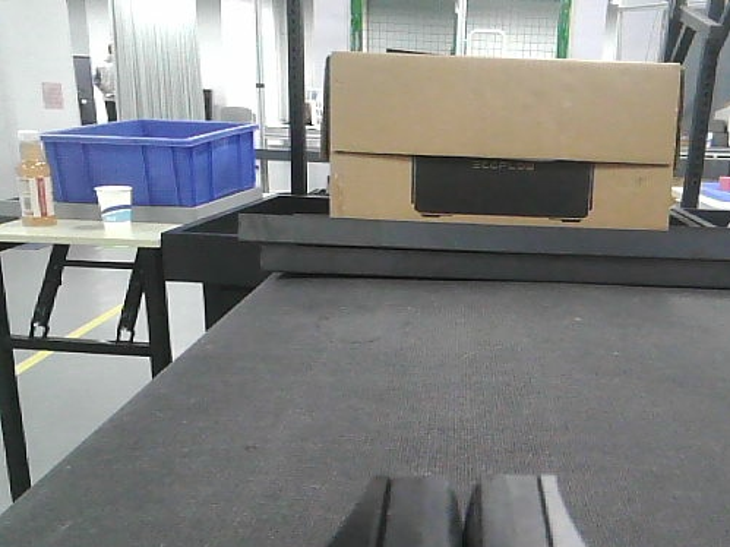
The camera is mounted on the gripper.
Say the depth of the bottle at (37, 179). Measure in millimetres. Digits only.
1407
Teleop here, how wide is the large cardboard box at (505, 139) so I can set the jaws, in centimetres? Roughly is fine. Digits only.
21
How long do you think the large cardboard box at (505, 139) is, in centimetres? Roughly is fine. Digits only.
45
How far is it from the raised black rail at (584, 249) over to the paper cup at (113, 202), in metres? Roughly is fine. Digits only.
0.93
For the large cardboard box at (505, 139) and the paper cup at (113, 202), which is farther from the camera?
paper cup
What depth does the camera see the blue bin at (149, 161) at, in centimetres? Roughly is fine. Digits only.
143
